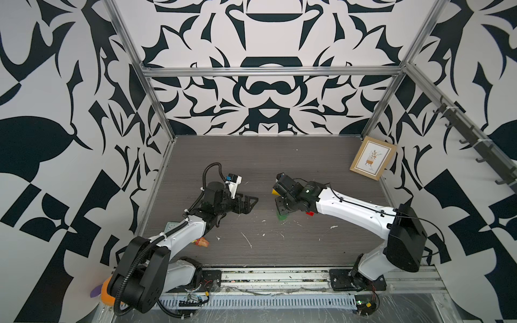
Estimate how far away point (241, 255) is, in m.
0.818
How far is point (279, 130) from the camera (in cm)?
125.0
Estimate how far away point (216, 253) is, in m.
0.822
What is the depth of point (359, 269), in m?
0.641
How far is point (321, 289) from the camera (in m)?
0.739
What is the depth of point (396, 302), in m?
0.717
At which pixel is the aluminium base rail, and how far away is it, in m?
(234, 280), 0.768 m
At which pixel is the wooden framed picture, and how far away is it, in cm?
(373, 158), 101.4 cm
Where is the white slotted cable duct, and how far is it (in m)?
(342, 300), 0.722 m
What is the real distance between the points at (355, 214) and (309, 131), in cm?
82.7
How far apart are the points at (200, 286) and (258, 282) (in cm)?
21.2
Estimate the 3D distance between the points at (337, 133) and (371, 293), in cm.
84.5
